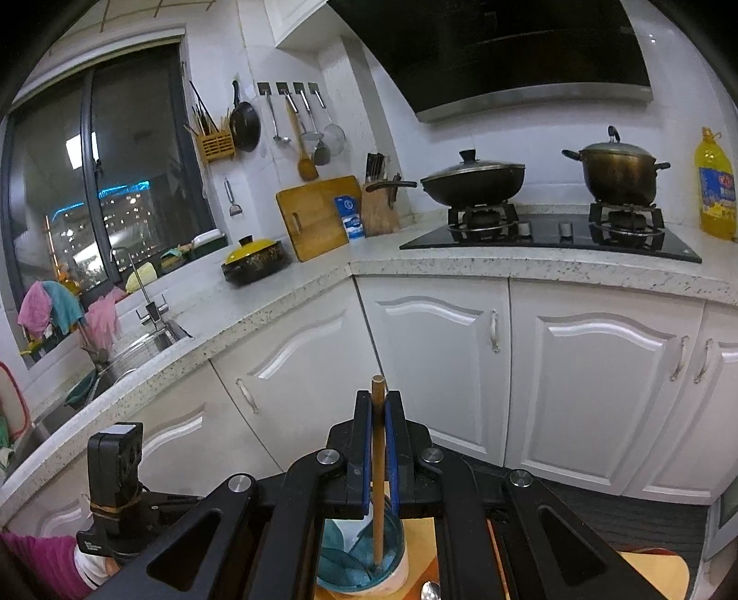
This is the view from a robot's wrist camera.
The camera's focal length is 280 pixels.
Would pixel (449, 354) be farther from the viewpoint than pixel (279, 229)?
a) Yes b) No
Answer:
b)
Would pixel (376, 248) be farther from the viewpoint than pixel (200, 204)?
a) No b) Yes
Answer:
a)
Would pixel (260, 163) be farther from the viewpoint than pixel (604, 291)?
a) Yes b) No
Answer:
a)
